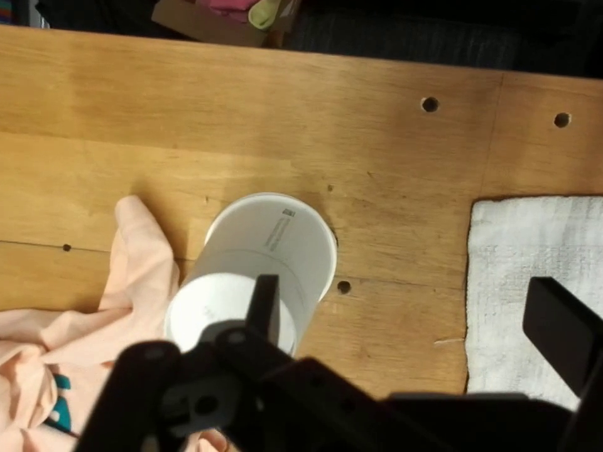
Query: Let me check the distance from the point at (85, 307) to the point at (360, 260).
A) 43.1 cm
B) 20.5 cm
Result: B
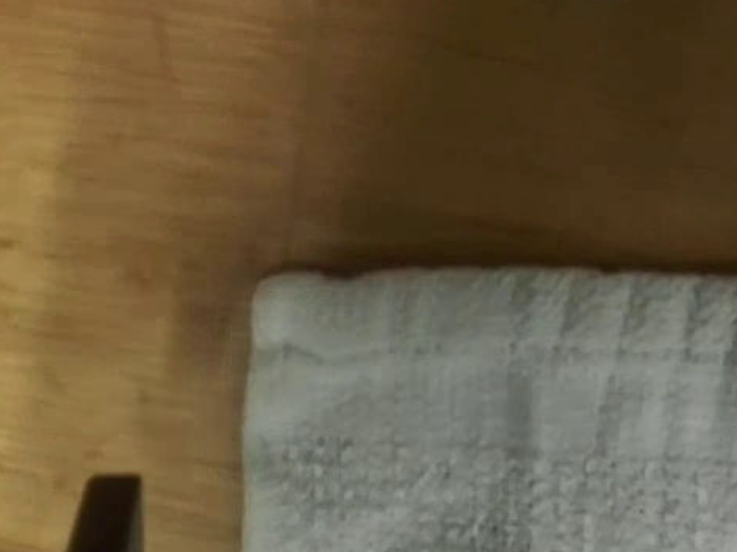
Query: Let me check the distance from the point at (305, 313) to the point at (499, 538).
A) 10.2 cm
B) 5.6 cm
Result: B
